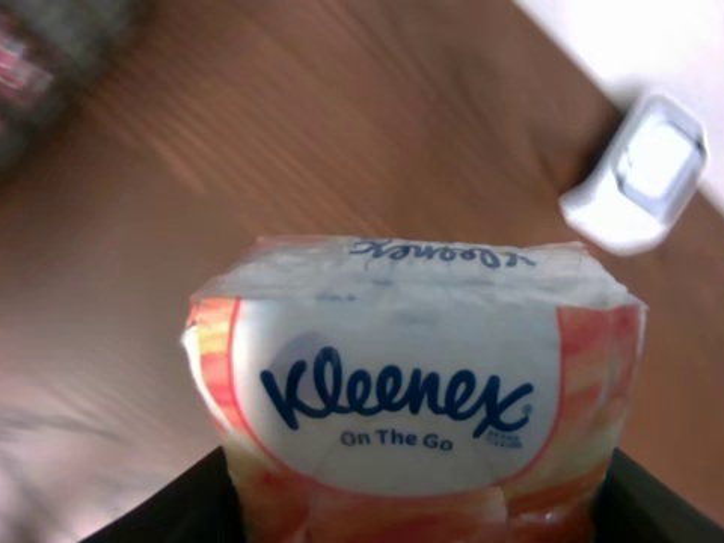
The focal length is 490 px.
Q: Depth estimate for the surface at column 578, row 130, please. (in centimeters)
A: 49.5cm
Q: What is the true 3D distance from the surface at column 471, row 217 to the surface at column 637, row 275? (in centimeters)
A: 20.7cm
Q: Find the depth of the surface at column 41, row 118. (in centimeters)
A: 34.9cm
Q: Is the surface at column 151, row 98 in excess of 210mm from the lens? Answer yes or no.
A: yes
